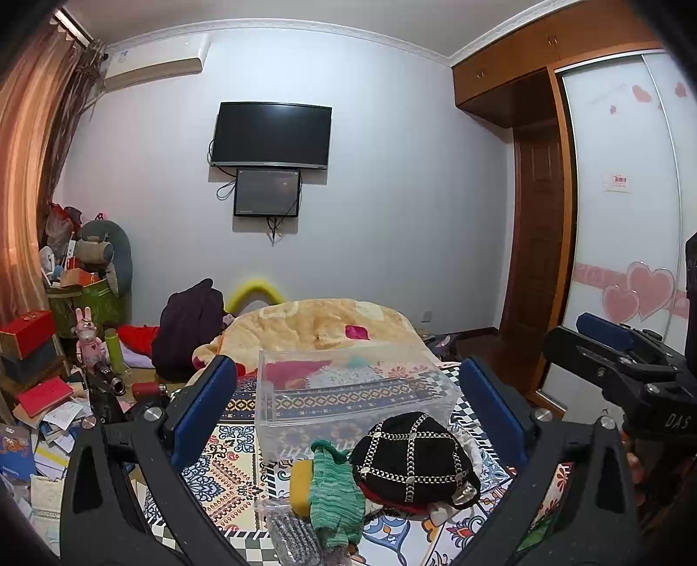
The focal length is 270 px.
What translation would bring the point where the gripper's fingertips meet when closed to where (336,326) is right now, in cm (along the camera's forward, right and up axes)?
(81.6, -4.5, -12.6)

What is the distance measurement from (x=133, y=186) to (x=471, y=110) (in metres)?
2.695

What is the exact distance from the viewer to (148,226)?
135.6 cm

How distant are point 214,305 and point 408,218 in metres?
1.437

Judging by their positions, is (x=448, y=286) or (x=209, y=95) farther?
(x=448, y=286)

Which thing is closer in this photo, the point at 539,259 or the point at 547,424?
the point at 547,424

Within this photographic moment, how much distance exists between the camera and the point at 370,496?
0.202m

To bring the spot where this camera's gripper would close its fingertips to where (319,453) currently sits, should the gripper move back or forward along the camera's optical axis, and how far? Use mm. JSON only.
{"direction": "forward", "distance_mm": 87}

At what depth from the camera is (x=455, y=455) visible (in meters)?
0.206

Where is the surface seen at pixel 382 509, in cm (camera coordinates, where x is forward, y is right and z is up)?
(20.0, 3.4, -23.6)

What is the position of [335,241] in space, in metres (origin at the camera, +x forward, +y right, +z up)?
(1.761, -0.092, 0.260)

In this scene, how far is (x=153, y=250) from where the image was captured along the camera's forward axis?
1.402 meters

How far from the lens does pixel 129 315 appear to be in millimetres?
1402

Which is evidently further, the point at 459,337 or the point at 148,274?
the point at 459,337

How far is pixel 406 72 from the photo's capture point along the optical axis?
1.630 meters

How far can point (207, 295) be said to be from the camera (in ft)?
3.231

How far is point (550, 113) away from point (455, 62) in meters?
0.950

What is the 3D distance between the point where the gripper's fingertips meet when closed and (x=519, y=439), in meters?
0.090

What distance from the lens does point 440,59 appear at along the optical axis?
164.7 centimetres

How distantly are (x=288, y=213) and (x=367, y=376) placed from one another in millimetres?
1321

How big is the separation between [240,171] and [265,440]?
5.077ft

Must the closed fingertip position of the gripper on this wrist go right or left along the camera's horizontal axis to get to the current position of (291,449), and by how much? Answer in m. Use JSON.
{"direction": "left", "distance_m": 0.068}

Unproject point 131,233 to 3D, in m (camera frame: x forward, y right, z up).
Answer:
(1.320, -1.443, 0.315)

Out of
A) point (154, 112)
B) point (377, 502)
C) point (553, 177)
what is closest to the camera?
point (377, 502)

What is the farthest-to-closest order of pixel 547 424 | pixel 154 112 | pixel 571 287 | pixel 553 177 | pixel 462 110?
1. pixel 462 110
2. pixel 553 177
3. pixel 154 112
4. pixel 571 287
5. pixel 547 424

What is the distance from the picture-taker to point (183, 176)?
1374mm

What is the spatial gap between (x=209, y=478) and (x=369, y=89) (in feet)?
7.076
